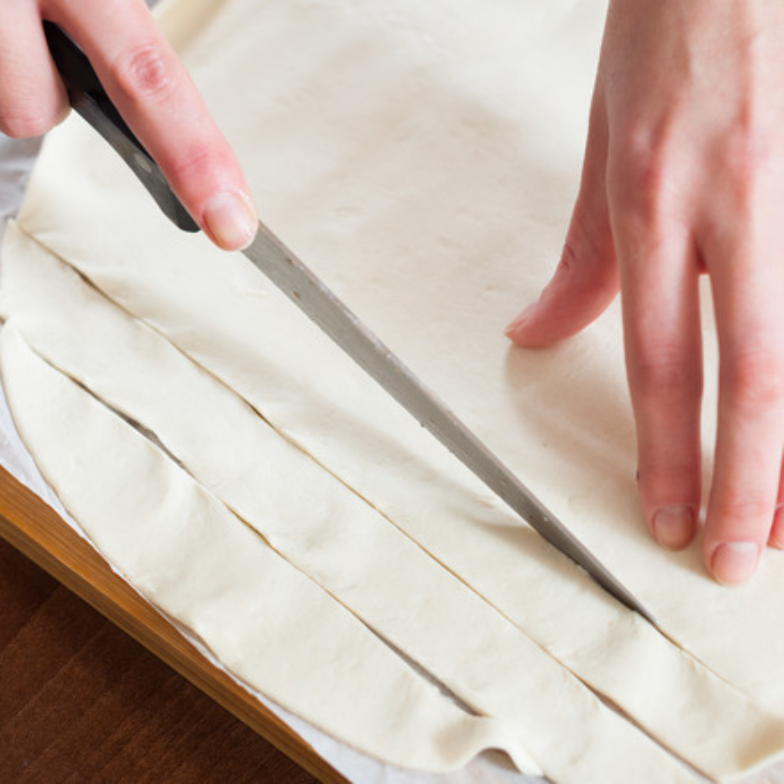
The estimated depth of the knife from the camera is 39 centimetres.
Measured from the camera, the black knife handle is 38 centimetres away.
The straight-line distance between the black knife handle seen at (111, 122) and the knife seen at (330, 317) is 7 centimetres.
